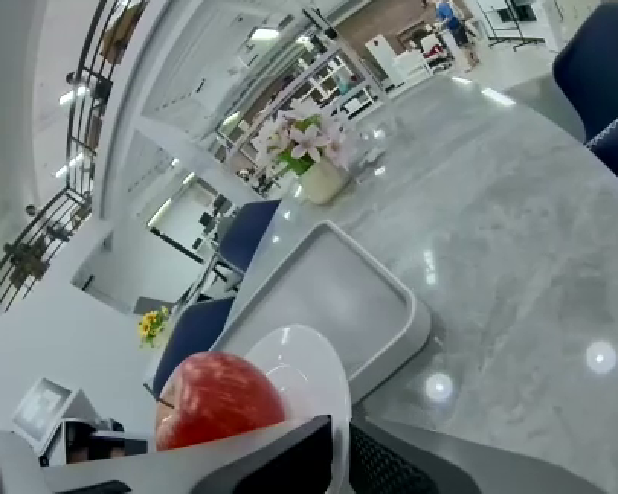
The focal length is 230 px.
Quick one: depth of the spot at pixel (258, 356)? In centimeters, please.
16.3 cm
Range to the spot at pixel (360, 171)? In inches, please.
18.6 in
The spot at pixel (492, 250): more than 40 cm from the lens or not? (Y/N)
N
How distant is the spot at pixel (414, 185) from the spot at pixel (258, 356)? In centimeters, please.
28.8 cm
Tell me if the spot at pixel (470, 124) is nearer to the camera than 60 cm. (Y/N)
Y
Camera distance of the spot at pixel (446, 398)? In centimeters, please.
11.2 cm
